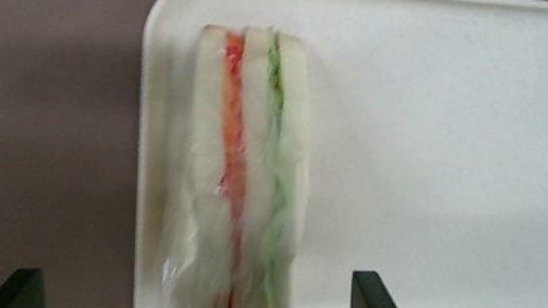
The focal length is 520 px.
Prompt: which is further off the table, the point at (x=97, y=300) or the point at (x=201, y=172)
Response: the point at (x=201, y=172)

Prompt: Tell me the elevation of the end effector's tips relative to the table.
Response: 11.3 centimeters

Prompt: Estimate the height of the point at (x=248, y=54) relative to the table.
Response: 1.5 centimeters

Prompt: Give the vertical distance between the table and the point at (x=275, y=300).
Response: 7.2 centimeters

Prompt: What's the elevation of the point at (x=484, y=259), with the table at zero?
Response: 0.0 centimeters

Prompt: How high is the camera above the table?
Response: 25.7 centimeters

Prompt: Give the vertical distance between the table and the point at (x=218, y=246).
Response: 7.0 centimeters

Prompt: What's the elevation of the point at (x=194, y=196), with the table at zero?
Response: 6.1 centimeters

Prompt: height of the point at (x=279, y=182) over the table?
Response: 5.4 centimeters

